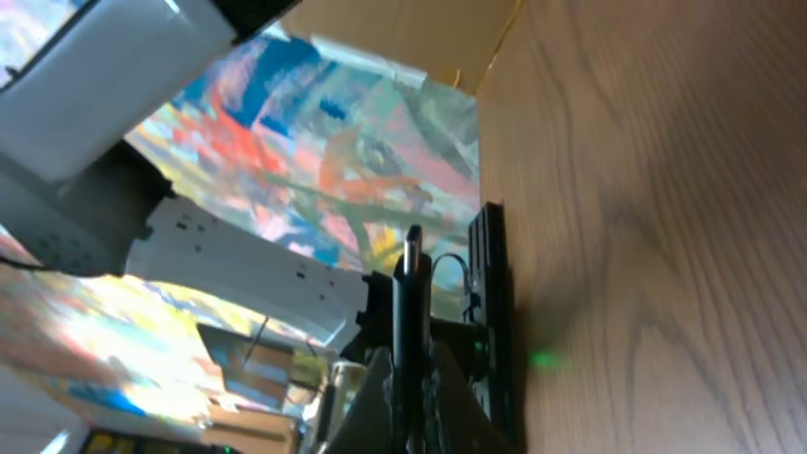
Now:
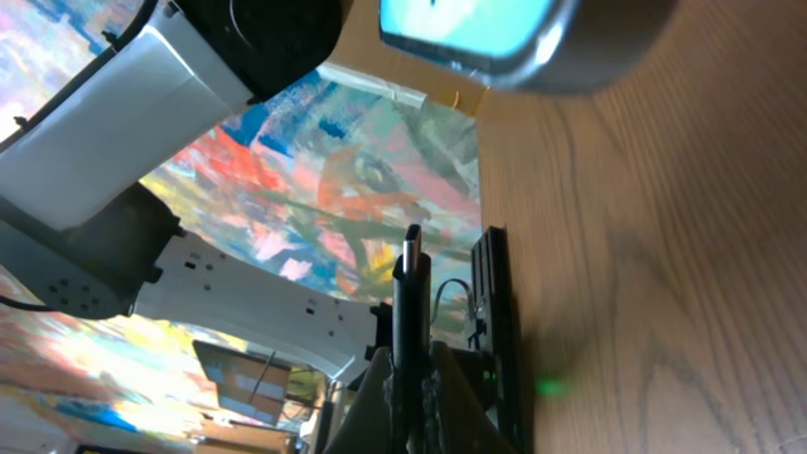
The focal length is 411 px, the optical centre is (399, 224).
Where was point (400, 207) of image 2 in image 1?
[402, 190]
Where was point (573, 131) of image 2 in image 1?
[570, 102]
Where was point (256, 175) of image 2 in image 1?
[258, 158]
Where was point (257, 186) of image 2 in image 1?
[259, 168]
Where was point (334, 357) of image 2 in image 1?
[325, 321]
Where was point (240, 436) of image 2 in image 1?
[246, 422]
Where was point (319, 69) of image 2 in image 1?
[319, 49]
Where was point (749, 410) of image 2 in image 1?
[733, 364]
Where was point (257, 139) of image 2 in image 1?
[259, 120]
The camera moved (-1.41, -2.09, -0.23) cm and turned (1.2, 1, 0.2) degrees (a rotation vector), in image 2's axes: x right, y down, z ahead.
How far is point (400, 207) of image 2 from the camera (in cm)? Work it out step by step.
Same point in image 1: (402, 190)
Lens distortion: small
Without the rotation = (402, 190) rotated by (-1.2, -1, -0.2) degrees = (395, 199)
Disparity in y = 199 - 207 = -8 px, too small to triangulate
Depth by eye ≈ 108.4 cm
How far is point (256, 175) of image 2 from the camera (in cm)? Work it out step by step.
Same point in image 1: (258, 158)
Lens distortion: small
Without the rotation = (258, 158) rotated by (-1.2, -1, -0.2) degrees = (250, 167)
Disparity in y = 167 - 175 = -8 px, too small to triangulate
Depth by eye ≈ 106.0 cm
